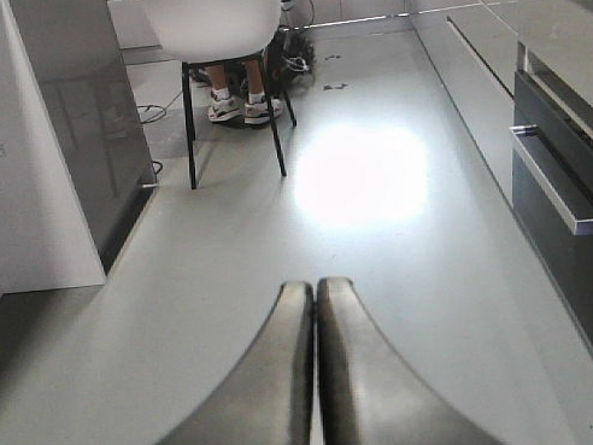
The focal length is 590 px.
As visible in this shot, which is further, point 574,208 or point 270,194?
point 270,194

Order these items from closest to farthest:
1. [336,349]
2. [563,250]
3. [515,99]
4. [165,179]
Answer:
[336,349] < [563,250] < [515,99] < [165,179]

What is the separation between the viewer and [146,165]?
7.213ft

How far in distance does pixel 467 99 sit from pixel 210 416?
222.2 centimetres

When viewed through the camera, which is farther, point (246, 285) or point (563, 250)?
point (246, 285)

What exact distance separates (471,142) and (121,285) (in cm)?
132.3

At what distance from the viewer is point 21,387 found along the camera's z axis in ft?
4.774

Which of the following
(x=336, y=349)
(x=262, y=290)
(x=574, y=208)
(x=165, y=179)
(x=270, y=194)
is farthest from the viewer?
(x=165, y=179)

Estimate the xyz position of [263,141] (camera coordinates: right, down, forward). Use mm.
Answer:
(-139, -337, 2470)

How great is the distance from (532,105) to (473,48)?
617mm

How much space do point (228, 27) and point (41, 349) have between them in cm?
113.2

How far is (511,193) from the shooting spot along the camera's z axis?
168.8cm

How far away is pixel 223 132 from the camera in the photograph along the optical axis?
8.604 ft

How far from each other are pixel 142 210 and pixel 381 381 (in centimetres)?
210.9

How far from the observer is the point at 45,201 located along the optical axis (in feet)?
5.338

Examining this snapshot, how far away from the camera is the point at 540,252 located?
1489mm

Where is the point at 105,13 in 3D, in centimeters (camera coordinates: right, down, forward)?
(-61.9, -67.6, 190.7)

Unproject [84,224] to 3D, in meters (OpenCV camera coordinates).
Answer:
(-0.584, 0.005, 1.676)

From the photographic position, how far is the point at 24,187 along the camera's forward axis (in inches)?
63.20

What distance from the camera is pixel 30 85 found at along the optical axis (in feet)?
4.752

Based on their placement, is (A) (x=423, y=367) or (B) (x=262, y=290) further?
(B) (x=262, y=290)

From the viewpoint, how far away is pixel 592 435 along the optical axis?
1.122 m

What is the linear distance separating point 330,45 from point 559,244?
2.578 meters
